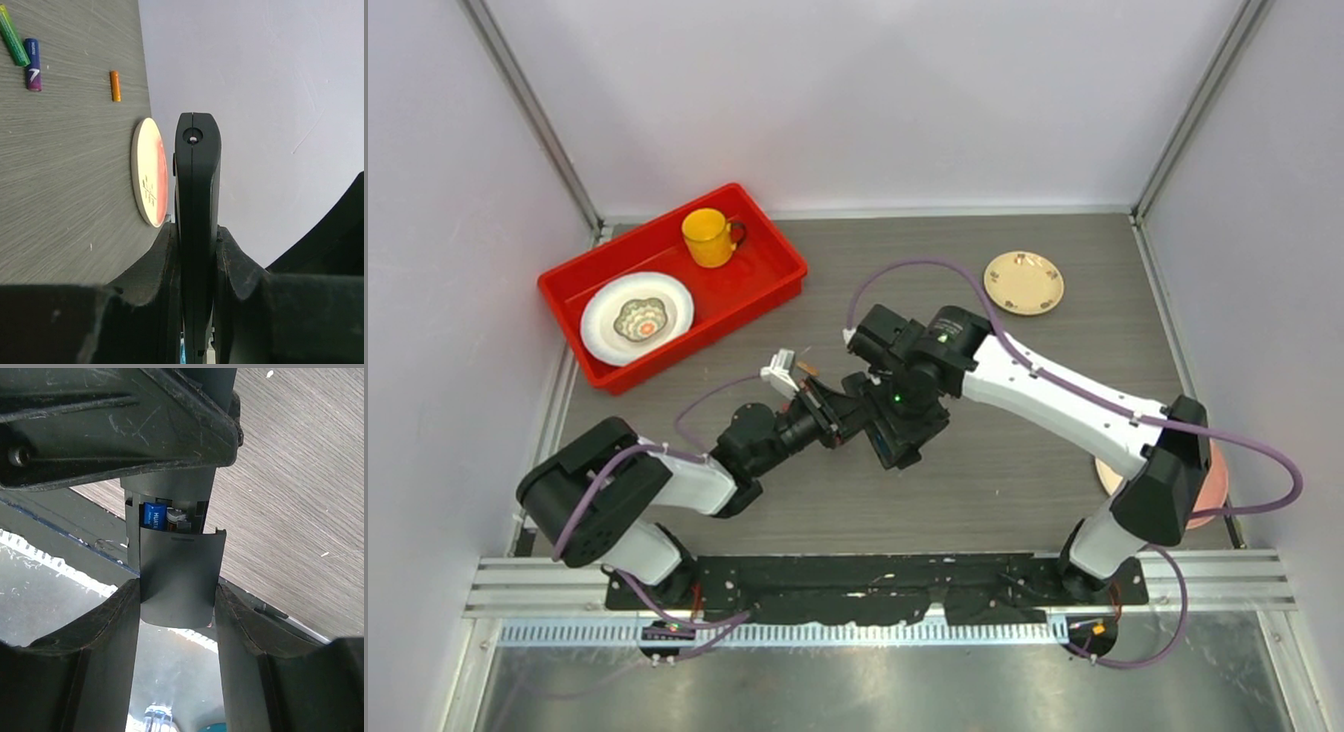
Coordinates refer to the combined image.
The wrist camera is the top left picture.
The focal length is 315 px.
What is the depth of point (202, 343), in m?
0.13
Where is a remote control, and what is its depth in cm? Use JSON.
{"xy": [197, 177], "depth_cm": 8.5}
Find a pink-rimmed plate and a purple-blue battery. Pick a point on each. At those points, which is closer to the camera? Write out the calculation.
Pink-rimmed plate: at (152, 171), depth ≈ 61.3 cm
Purple-blue battery: at (32, 65), depth ≈ 26.2 cm
Depths: 26.2 < 61.3
Answer: purple-blue battery
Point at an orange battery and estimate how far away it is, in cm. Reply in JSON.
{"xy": [114, 85], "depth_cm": 45.0}
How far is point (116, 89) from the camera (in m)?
0.45
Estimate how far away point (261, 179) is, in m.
0.73
